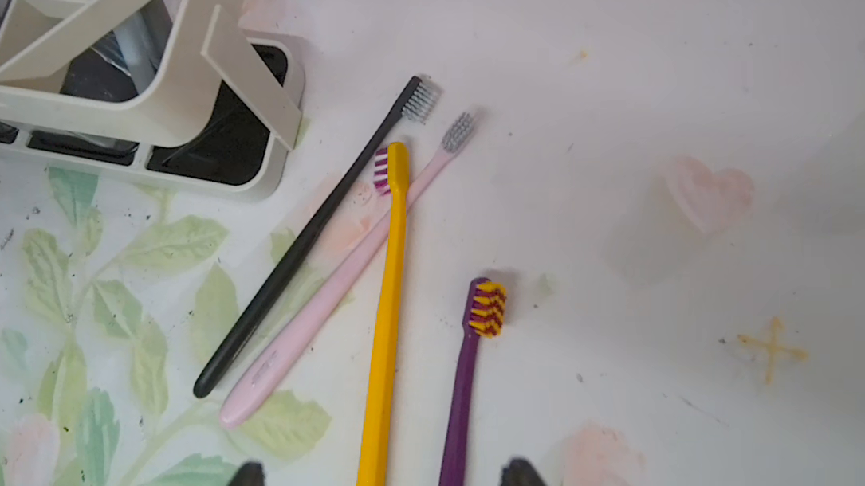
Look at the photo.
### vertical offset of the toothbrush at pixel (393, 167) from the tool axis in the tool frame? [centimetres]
Move 2.7 centimeters down.

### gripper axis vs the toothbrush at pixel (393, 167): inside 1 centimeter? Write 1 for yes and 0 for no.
0

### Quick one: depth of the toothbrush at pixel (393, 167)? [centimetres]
The depth is 26.7 centimeters.

